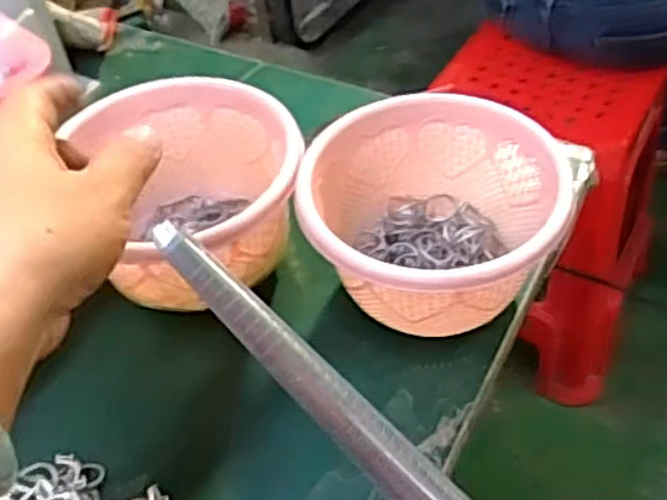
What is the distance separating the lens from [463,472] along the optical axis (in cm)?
126.0

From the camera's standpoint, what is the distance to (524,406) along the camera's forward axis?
1261 mm

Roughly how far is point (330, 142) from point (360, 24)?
167.8 cm

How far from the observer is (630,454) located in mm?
1181

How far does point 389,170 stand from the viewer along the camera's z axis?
1.579ft

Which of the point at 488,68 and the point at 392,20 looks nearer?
the point at 488,68

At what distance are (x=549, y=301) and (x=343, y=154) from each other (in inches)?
30.74

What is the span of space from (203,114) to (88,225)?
240 millimetres

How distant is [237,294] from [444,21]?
1.861 metres

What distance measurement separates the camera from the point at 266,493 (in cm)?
39.1

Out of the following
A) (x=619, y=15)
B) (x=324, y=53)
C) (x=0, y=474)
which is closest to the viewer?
(x=0, y=474)

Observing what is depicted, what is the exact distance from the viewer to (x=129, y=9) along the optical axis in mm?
2054

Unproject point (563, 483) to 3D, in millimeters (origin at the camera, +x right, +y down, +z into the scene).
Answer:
(383, 388, 1213)

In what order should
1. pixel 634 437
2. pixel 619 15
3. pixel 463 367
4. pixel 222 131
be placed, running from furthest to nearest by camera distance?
pixel 634 437 → pixel 619 15 → pixel 222 131 → pixel 463 367

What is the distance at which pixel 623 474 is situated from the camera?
1.182 metres

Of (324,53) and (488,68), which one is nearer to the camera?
(488,68)

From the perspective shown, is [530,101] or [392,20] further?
[392,20]

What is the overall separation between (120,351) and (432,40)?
1.566 meters

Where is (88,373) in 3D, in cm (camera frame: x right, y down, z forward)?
(-15.0, 7.6, 47.4)

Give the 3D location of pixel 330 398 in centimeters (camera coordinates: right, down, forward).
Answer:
(-0.1, 4.6, 23.5)

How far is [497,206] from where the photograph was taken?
47.4 centimetres

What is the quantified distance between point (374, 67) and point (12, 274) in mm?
1643

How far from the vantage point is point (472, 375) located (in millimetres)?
425
